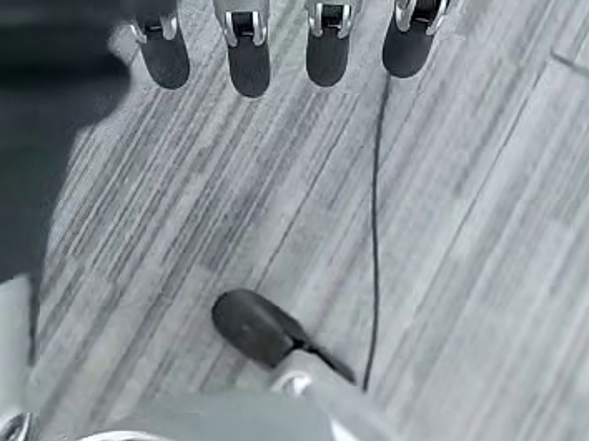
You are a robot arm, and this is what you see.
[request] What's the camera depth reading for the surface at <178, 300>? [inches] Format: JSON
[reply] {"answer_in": 24.1}
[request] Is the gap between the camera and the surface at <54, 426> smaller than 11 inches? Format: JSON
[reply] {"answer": false}
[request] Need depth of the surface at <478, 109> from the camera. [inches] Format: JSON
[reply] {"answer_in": 25.5}
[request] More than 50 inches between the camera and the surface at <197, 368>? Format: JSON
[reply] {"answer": false}
